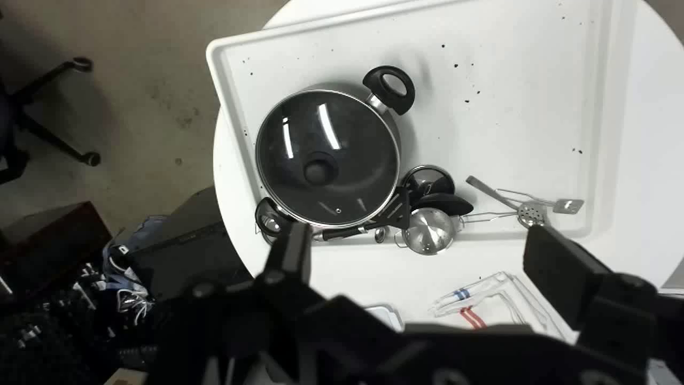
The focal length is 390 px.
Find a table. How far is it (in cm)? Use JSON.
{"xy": [368, 277], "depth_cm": 88.9}
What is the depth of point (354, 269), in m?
0.89
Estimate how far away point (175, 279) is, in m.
1.34
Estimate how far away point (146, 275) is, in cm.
136.9
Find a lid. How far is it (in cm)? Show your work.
Position in the image: (351, 144)
Endpoints: (255, 146), (399, 172)
Size in pixels = sqrt((399 - 255)^2 + (172 - 146)^2) = 146 px
True size ≈ 25.1 cm
Depth = focal length * true size / size in pixels = 390 * 25.1 / 146 = 67.0 cm
